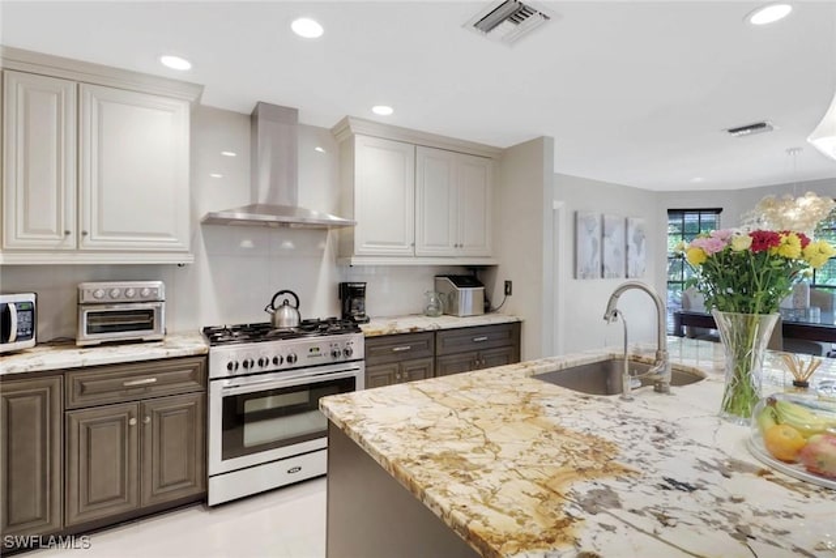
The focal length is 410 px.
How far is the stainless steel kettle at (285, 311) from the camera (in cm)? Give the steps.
Endpoints: (283, 289), (283, 329)
Physical span ≈ 26.0 cm
Span in the image = 329 − 289 = 40 px
Depth = focal length × physical span / span in the image = 410 × 26.0 / 40 = 266.5 cm
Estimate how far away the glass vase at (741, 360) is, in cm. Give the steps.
Endpoints: (745, 313), (740, 423)
Physical span ≈ 32.3 cm
Span in the image = √((745 − 740)² + (423 − 313)²) = 110 px
Depth = focal length × physical span / span in the image = 410 × 32.3 / 110 = 120.4 cm
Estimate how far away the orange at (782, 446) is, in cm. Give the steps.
Endpoints: (763, 442), (806, 442)
Physical span ≈ 9.5 cm
Span in the image = 806 − 763 = 43 px
Depth = focal length × physical span / span in the image = 410 × 9.5 / 43 = 90.6 cm
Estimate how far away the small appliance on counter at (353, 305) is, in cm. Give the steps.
Endpoints: (357, 282), (358, 323)
Physical span ≈ 31.5 cm
Span in the image = √((358 − 357)² + (323 − 282)²) = 41 px
Depth = focal length × physical span / span in the image = 410 × 31.5 / 41 = 315.0 cm
